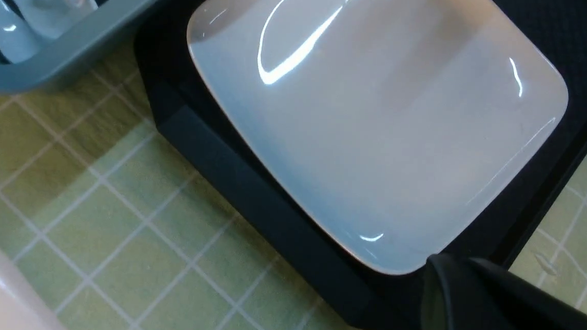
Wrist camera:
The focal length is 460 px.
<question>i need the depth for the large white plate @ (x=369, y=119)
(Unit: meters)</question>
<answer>0.340 meters</answer>
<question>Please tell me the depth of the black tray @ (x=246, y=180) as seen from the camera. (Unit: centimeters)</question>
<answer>30.4 centimeters</answer>
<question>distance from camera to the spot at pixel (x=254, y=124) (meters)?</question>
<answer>0.319 meters</answer>
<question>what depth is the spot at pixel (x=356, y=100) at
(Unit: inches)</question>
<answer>13.5 inches</answer>
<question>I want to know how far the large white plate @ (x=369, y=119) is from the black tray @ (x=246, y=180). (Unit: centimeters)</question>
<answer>10.4 centimeters</answer>
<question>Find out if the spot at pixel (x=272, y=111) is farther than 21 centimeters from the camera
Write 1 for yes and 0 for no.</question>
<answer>1</answer>
